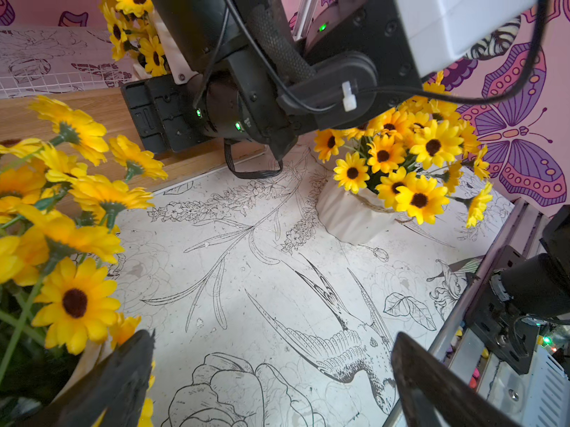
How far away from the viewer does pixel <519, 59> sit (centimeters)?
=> 45.4 cm.
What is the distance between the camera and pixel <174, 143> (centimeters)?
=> 22.6 cm.
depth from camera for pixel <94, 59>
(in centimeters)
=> 38.3 cm.
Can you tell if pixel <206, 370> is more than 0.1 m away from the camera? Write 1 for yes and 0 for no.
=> 1
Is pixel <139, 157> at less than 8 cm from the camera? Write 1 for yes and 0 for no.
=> 0
